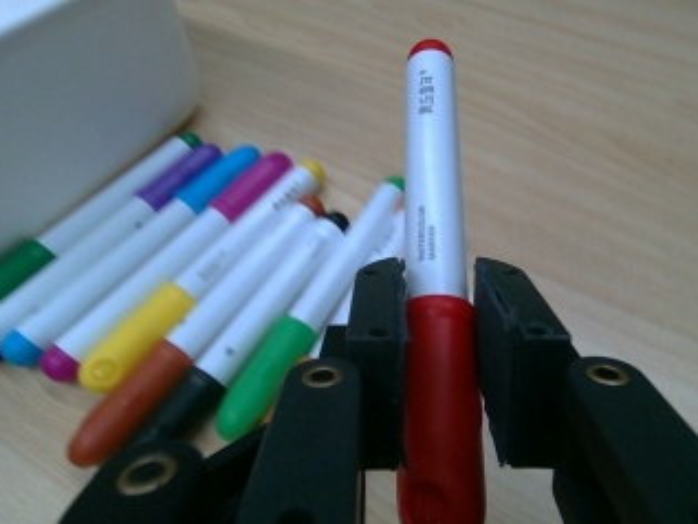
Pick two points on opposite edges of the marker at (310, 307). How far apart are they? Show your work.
True size: about 1.4 cm
Opposite edges: (297, 297), (326, 318)
Size in the image = sqrt((326 - 297)^2 + (318 - 297)^2) = 36 px
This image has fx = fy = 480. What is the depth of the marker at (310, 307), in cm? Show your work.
Distance = focal length * true size / size in the image = 480 * 1.4 / 36 = 18.7 cm
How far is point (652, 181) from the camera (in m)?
0.24
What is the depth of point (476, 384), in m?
0.09
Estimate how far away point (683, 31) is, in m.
0.33
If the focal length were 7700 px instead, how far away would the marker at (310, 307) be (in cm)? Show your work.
Distance = focal length * true size / size in the image = 7700 * 1.4 / 36 = 299.4 cm
